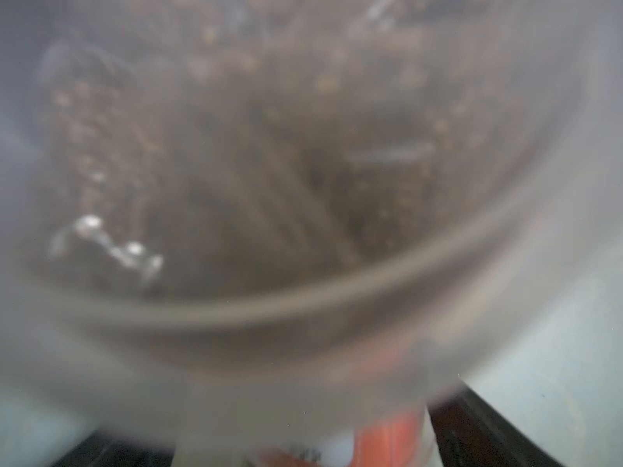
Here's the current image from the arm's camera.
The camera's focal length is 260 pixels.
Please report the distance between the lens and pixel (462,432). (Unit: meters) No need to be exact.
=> Roughly 0.08 meters
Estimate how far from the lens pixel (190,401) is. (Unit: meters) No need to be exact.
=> Roughly 0.09 meters
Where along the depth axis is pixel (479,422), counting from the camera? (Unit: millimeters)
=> Roughly 70 millimeters
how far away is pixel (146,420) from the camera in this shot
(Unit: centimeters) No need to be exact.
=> Roughly 7 centimeters
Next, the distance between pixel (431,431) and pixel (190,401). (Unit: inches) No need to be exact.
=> Roughly 4 inches
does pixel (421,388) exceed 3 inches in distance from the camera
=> Yes
